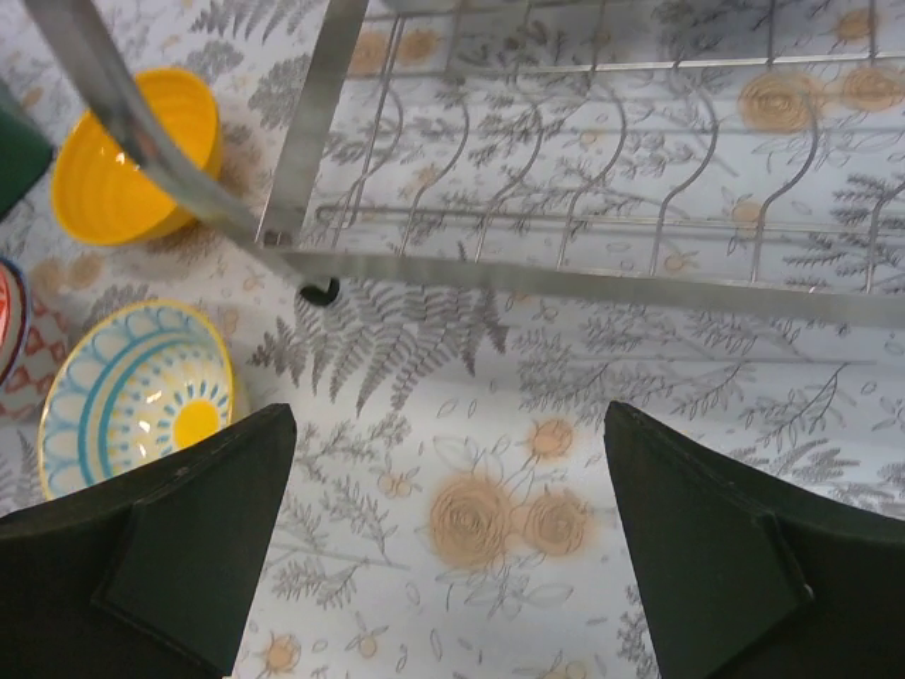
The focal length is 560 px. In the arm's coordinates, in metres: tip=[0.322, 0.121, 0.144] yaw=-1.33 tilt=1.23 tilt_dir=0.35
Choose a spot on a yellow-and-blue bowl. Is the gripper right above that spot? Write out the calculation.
Yellow-and-blue bowl: at (135, 396)
Going straight down, the gripper lands at: (533, 471)
Offset right in the image ≈ -0.227 m
Offset up in the image ≈ 0.048 m
Image right, in the arm's axes = (cos(yaw), sin(yaw)) = (cos(-1.33), sin(-1.33)) = (0.238, -0.971)
Image up, in the arm's axes = (-sin(yaw), cos(yaw)) = (0.971, 0.238)
Move = offset right * image right + offset up * image up = -0.227 * (0.238, -0.971) + 0.048 * (0.971, 0.238) = (-0.007, 0.232) m
Goal = tip + move = (0.322, 0.121) + (-0.007, 0.232) = (0.315, 0.353) m
Length of the move = sqrt((-0.007)^2 + 0.232^2) = 0.232 m
Lined up (within 0.02 m)? 0.232 >= 0.02, so no
